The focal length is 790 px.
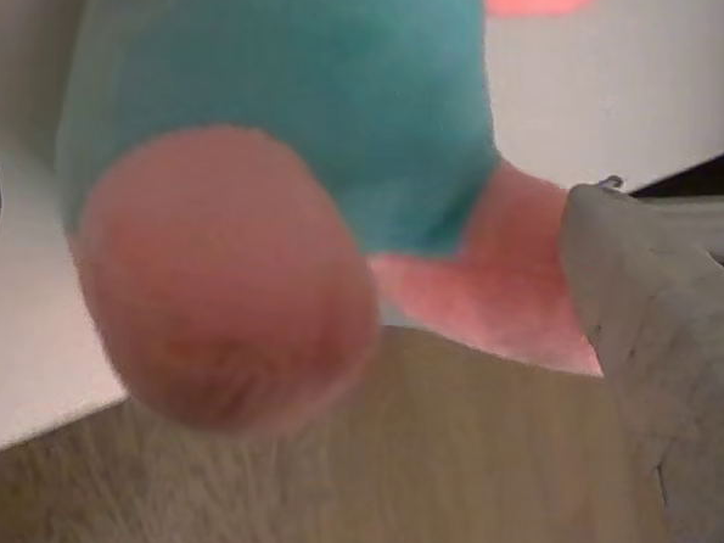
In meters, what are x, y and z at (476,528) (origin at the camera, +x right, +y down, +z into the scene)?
(0.157, 0.371, 1.218)

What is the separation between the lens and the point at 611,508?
58.07 inches

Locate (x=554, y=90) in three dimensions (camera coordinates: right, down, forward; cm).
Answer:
(7.6, -7.4, 33.8)

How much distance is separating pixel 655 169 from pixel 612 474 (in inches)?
47.15

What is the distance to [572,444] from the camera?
141.4 cm

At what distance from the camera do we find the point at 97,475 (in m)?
0.761

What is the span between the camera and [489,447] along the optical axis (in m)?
1.261

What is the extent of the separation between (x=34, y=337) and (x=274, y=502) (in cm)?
80.4

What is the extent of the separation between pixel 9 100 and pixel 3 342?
0.054 m

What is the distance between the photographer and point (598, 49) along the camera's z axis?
1.186 ft

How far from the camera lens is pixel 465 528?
1.199 metres

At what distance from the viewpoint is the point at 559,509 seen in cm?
137.1

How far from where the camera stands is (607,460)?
1.486 meters

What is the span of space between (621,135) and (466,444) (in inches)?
35.29

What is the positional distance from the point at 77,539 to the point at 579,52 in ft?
2.097

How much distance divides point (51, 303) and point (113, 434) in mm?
650

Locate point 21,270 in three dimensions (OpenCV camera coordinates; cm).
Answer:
(-7.5, 0.0, 16.5)

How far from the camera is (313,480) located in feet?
3.221
